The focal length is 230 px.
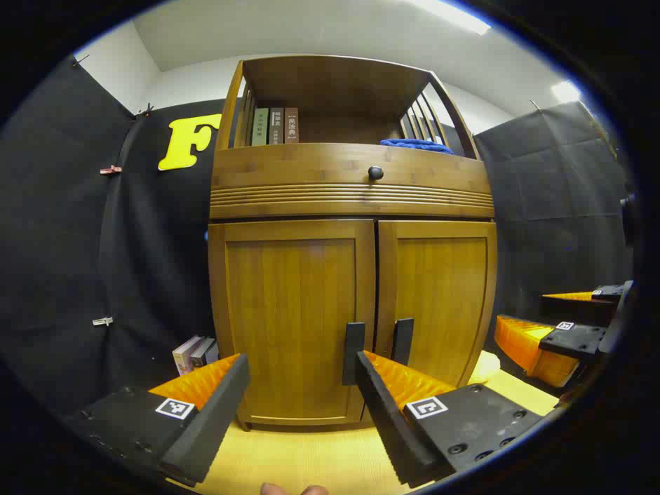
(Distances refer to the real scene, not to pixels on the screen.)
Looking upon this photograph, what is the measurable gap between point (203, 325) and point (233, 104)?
2.796 feet

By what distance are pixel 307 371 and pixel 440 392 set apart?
1.177 ft

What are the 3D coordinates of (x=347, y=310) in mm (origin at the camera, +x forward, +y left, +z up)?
(376, -33, -123)

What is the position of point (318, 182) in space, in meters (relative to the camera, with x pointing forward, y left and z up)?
(0.367, 0.018, 0.125)

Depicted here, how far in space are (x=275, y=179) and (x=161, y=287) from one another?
0.721 meters

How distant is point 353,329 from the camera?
0.344 m

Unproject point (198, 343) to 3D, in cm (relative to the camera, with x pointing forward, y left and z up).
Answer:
(52.0, 37.8, -32.7)

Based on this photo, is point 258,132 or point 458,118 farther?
point 258,132

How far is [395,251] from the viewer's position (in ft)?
1.235

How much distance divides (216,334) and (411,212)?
0.429 meters

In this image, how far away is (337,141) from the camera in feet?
2.558

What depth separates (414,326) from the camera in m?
0.382

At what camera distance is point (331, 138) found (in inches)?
30.52

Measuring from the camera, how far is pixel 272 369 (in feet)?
1.185

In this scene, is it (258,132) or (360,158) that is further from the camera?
(258,132)

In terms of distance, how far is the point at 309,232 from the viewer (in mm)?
365

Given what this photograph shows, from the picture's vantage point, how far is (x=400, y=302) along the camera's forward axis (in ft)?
1.247

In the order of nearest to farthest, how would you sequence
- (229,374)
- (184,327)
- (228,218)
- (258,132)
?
1. (229,374)
2. (228,218)
3. (258,132)
4. (184,327)

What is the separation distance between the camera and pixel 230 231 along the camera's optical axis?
1.134 feet

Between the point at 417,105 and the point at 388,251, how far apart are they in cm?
71.5

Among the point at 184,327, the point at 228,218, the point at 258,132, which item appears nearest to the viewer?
the point at 228,218

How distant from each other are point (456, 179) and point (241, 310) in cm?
50.1

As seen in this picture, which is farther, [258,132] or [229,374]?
[258,132]
